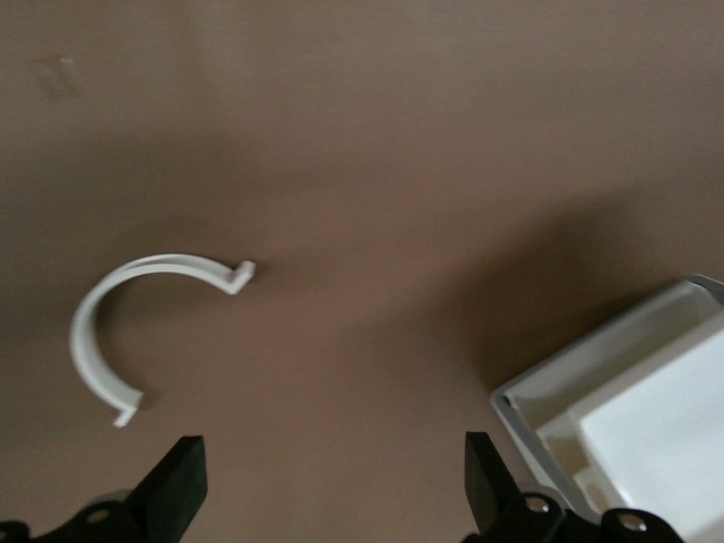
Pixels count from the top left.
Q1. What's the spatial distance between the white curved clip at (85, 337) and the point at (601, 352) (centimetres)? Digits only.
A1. 52.5

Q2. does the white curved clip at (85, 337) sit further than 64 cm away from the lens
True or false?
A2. false

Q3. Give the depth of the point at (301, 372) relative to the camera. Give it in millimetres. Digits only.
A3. 450

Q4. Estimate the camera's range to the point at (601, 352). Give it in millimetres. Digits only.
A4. 495

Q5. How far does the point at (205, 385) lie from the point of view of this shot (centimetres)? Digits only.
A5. 43.2

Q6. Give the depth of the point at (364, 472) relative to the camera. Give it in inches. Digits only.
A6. 20.6

